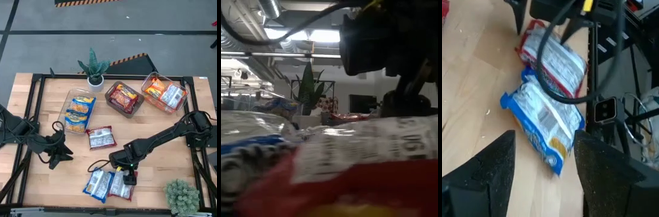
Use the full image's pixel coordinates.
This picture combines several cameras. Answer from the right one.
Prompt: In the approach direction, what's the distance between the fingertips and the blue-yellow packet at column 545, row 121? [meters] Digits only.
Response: 0.169

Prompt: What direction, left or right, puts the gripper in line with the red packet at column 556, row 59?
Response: right

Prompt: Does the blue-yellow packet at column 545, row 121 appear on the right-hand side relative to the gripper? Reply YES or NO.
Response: YES

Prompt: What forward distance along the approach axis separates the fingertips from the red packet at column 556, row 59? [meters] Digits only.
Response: 0.264

